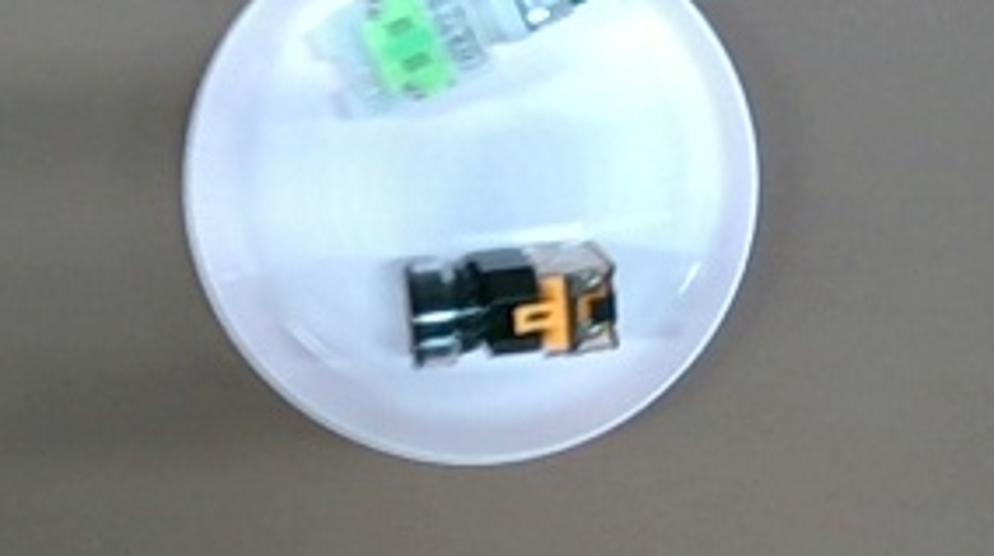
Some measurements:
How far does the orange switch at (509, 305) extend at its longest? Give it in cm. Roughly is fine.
7

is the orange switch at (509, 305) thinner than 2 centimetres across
nope

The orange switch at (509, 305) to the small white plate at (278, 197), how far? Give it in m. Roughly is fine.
0.09

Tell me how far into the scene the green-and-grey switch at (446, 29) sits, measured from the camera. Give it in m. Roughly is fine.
0.41

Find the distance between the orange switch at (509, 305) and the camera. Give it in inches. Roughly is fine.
17

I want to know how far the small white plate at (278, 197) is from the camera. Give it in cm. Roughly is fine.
45

